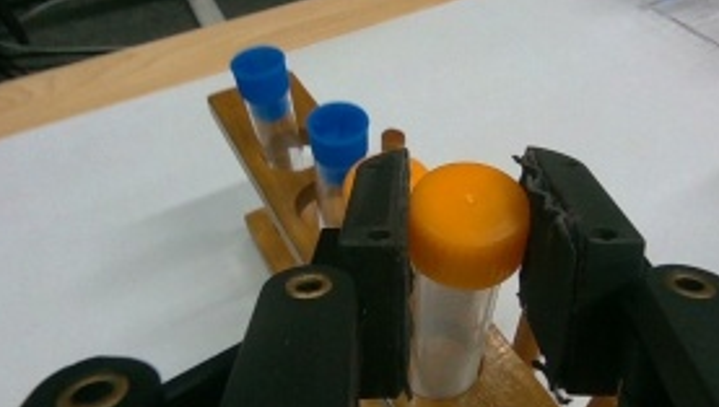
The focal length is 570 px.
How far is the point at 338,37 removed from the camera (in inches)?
15.88

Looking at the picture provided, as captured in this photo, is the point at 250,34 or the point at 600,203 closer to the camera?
the point at 600,203

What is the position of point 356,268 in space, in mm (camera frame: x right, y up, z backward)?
(0, -9, -77)

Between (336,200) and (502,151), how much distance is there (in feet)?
0.577

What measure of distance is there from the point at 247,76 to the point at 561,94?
0.242 metres

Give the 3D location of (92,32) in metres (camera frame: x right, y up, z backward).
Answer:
(-0.749, 0.484, -1.638)

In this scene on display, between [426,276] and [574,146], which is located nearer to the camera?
[426,276]

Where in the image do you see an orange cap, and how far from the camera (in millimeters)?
(468, 224), 87 millimeters

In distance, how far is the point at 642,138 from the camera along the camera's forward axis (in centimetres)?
31.4

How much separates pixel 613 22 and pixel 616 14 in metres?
0.012

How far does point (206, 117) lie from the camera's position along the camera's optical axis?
35.0cm

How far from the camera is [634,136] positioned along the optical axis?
1.036ft

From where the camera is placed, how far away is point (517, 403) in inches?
5.25

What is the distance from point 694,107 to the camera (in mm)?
328

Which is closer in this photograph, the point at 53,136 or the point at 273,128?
the point at 273,128

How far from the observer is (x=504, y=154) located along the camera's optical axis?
0.313m

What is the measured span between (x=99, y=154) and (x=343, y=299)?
0.303 m

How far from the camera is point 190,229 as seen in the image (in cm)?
29.0
